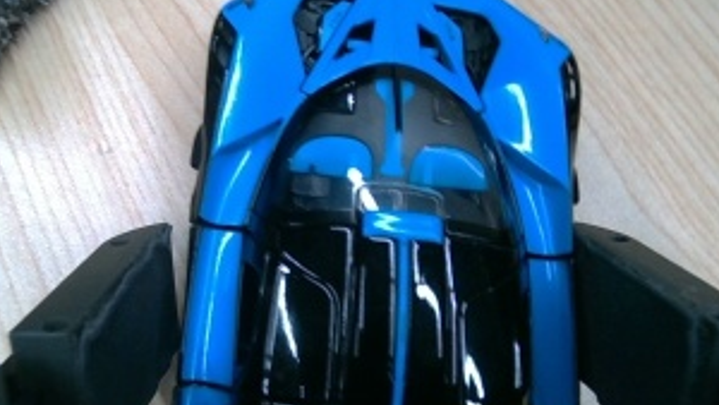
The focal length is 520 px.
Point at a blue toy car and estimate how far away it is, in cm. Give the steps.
Location: (377, 377)
Opposite edges: (195, 225), (571, 229)
Size in the image = √((571 - 195)² + (229 - 225)²) = 376 px
Physical size ≈ 5.7 cm
Depth = focal length · physical size / size in the image = 520 · 5.7 / 376 = 7.9 cm
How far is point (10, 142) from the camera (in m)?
0.110
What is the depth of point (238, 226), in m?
0.077
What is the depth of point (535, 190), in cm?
7.9
